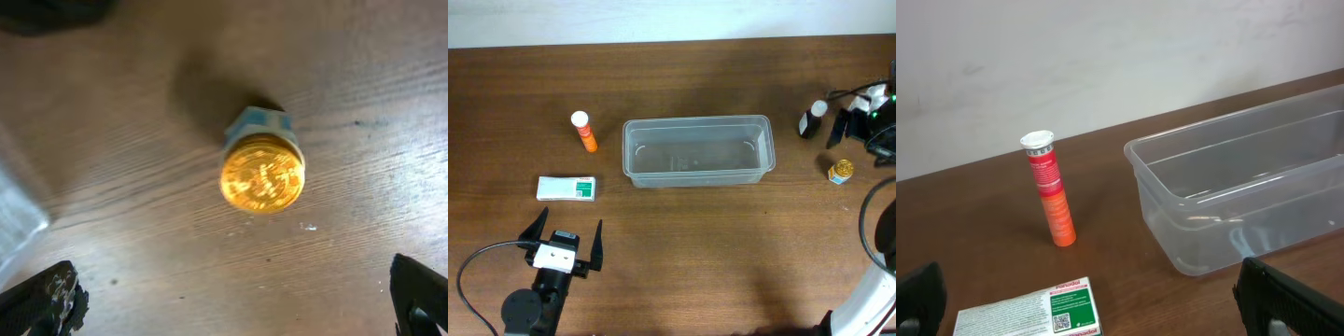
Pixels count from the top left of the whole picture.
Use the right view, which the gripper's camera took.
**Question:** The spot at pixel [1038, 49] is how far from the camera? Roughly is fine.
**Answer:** about 0.55 metres

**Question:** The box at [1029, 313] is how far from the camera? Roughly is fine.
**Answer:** about 0.25 metres

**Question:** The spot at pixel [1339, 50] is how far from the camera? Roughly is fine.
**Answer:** about 0.76 metres

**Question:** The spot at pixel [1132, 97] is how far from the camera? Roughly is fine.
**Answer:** about 0.65 metres

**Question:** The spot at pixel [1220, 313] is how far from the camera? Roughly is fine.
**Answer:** about 0.26 metres

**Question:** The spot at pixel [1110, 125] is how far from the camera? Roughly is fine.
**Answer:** about 0.66 metres

